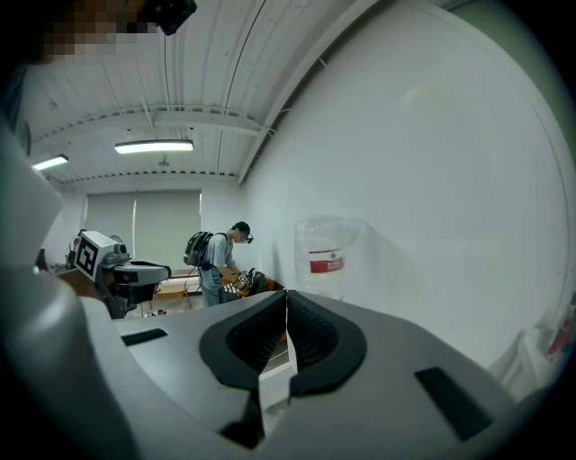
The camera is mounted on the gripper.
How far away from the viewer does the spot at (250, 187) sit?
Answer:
Approximately 2544 mm
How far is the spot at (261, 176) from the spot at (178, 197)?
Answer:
Approximately 2121 mm
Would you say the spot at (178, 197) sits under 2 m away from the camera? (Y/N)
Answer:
N
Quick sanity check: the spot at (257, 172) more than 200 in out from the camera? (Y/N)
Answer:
N
